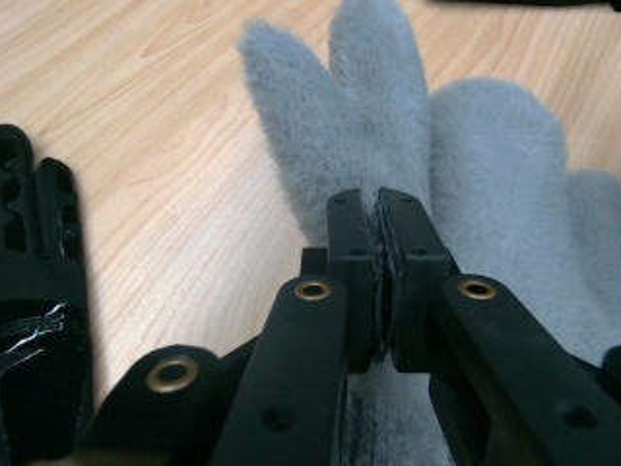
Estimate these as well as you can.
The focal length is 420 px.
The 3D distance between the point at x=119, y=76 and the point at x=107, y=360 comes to 16.7 centimeters.
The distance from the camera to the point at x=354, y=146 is 13.1 centimeters.
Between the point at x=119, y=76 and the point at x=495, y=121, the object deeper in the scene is the point at x=119, y=76.
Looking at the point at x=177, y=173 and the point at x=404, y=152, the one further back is the point at x=177, y=173.
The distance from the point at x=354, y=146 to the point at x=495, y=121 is 11.7 centimeters.
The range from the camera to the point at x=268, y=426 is 5.1 centimeters.
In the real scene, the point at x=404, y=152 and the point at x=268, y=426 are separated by 10.6 centimeters, point to point.
